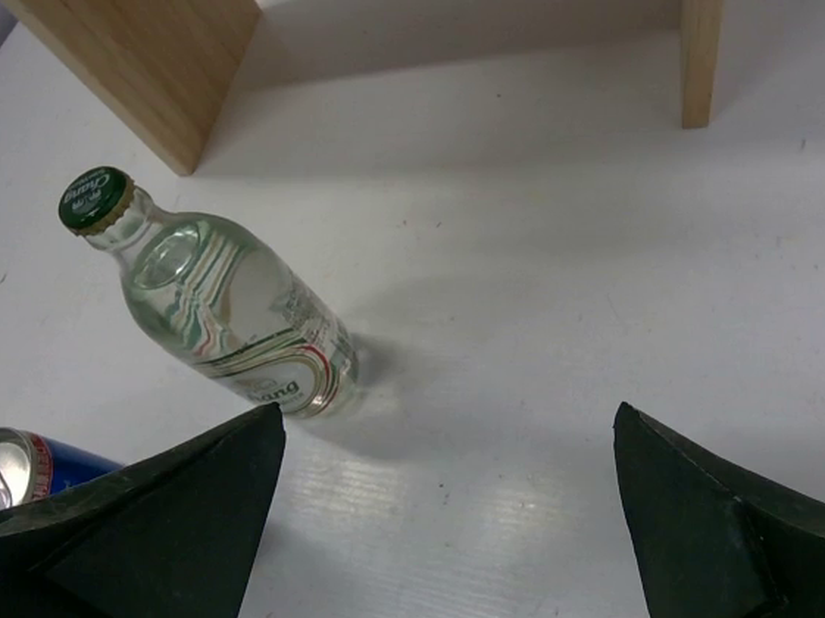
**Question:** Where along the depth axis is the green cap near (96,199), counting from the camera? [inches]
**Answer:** 7.8

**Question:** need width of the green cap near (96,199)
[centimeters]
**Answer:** 2.7

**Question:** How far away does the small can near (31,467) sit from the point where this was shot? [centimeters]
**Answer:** 20.3

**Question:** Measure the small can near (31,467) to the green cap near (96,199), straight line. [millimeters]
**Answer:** 98

